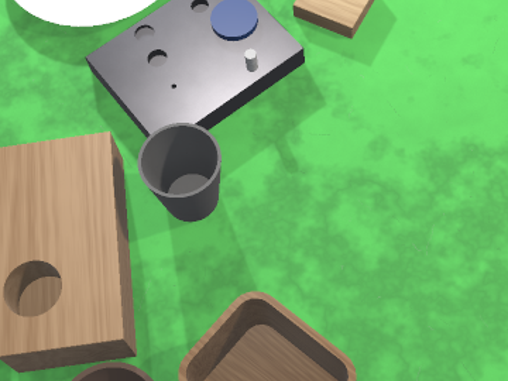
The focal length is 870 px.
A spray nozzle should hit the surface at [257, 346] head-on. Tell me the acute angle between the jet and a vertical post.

about 0 deg

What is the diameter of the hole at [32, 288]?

about 5.0 centimeters

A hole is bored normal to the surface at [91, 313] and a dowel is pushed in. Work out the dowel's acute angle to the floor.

about 90 deg

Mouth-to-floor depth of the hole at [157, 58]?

about 1.0 centimeters

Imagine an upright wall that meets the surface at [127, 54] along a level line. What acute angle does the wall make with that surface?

about 90 deg

